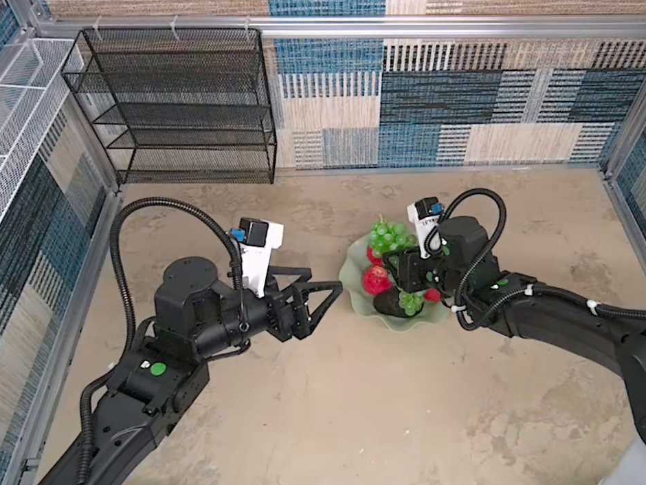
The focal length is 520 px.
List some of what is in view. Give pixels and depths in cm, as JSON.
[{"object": "black wire mesh shelf", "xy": [159, 104], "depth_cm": 112.5}]
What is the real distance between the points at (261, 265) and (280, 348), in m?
0.367
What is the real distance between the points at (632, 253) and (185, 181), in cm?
98.8
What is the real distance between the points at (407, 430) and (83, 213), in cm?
82.4
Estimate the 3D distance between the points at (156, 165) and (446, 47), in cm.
71.6
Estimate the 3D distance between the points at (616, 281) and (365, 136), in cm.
60.7
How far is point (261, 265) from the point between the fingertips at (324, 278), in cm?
11.1
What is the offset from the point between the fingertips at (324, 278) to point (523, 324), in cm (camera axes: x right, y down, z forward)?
25.0, 5.0, -6.1
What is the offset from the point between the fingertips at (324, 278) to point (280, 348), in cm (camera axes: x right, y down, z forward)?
-8.8, 15.2, 24.1
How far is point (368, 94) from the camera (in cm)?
112.2
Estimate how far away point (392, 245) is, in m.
0.891
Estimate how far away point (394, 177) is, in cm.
125.9
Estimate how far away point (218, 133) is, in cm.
119.2
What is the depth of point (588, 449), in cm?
83.9
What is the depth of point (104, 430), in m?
0.490
